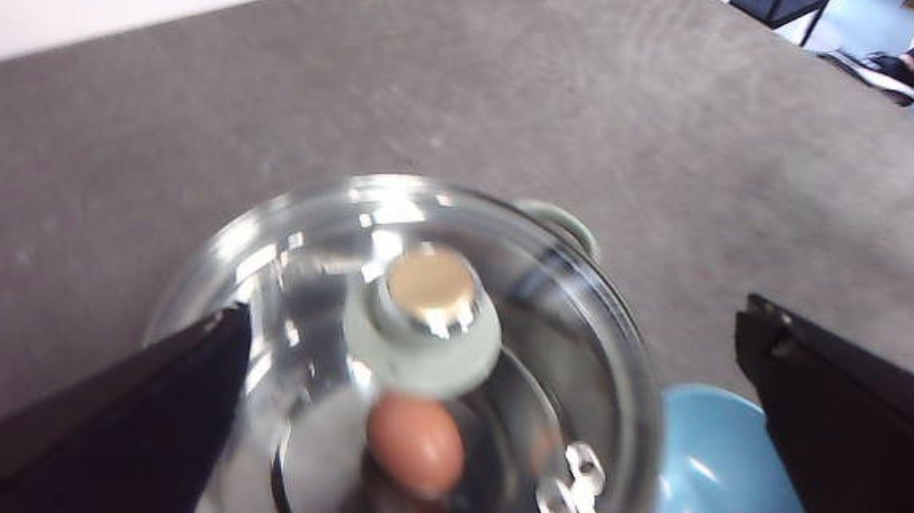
A horizontal line sweeps up the photo from the bottom edge. Which of the brown egg at pixel x=416, y=445 or the lid does it touch first? Answer: the brown egg
If this photo were rotated 180 degrees, which would then sit nearer the top edge, the lid or the brown egg at pixel x=416, y=445? Answer: the brown egg
